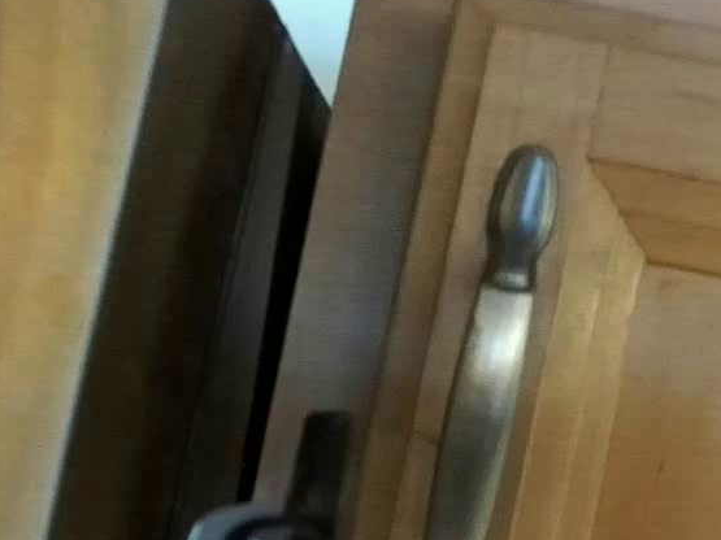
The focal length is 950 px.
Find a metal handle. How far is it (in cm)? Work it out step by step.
Pixel: (528, 182)
Opposite edges: (460, 360), (521, 373)
Apparent size = sqrt((521 - 460)**2 + (373 - 360)**2) = 62 px
Real size ~ 1.3 cm
Depth = focal length * real size / apparent size = 950 * 1.3 / 62 = 19.9 cm
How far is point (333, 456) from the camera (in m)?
0.138
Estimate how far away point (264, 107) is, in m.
0.194
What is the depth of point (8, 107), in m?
0.143
